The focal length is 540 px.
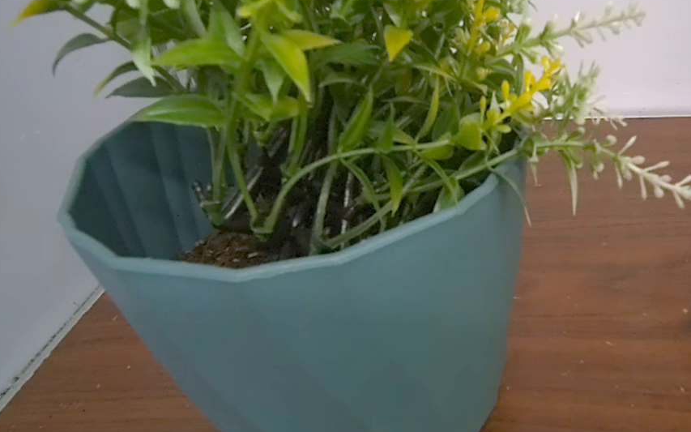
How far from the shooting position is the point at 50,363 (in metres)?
0.325

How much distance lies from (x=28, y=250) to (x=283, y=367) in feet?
0.952

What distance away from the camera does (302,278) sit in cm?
12.6

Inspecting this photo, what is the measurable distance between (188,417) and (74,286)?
0.175m

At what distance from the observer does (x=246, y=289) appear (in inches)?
5.17

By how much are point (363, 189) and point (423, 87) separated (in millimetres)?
30

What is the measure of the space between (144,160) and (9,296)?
0.736 ft

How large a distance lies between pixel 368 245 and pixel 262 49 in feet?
0.149

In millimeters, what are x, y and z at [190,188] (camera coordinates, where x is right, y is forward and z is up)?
(-48, 206, 9)

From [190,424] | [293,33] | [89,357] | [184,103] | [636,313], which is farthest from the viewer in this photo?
[89,357]

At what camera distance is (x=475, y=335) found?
0.159 meters

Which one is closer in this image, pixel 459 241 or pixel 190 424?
pixel 459 241

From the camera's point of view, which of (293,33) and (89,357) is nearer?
(293,33)

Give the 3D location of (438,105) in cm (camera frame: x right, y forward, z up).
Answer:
(2.4, 13.7, 2.6)

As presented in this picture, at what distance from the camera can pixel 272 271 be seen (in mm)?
127

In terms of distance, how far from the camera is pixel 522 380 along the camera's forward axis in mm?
235

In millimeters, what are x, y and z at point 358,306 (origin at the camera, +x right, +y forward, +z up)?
(4, 132, -20)

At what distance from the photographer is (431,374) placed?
157 mm

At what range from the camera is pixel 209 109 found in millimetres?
143

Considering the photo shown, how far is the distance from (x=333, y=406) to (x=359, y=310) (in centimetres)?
3.7

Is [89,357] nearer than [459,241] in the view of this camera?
No

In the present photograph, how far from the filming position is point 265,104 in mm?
134

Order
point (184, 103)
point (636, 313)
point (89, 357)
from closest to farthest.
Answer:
1. point (184, 103)
2. point (636, 313)
3. point (89, 357)
